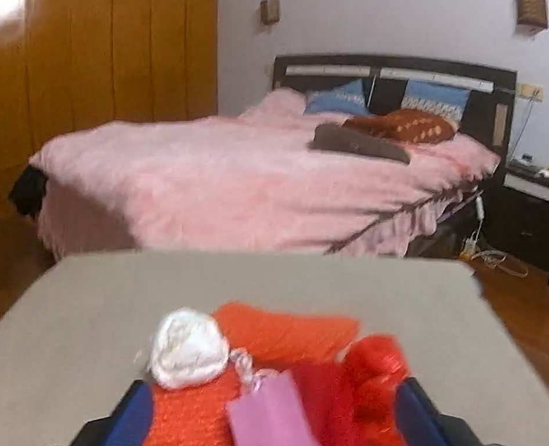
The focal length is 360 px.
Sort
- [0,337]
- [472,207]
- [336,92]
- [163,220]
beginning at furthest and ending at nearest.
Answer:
[336,92], [472,207], [163,220], [0,337]

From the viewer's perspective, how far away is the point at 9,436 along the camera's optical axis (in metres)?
0.180

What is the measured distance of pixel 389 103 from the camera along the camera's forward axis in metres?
2.199

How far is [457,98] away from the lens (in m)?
1.848

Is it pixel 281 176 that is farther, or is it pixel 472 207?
pixel 472 207

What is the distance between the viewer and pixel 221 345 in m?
0.242

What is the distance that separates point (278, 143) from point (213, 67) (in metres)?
2.597

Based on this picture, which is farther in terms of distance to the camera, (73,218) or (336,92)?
(336,92)

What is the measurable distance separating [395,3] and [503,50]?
0.808m

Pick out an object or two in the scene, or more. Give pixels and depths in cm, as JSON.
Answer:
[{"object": "pink pouch", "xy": [274, 434], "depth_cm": 16.7}, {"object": "white crumpled bag", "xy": [190, 349], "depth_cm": 22.4}, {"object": "red plastic bag", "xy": [376, 378], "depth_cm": 20.6}, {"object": "beige table", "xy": [41, 355], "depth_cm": 27.1}]

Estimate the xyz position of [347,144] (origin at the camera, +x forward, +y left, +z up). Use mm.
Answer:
(1118, -232, 257)

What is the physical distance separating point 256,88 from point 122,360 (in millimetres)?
3210

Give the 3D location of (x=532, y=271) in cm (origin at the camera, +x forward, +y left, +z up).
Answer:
(146.9, -131.5, -18.8)

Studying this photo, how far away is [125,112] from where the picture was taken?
2.902 metres

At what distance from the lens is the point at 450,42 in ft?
6.244

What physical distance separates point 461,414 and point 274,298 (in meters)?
0.219

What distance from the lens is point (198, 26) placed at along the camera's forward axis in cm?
314.6

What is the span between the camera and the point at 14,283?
1376 millimetres
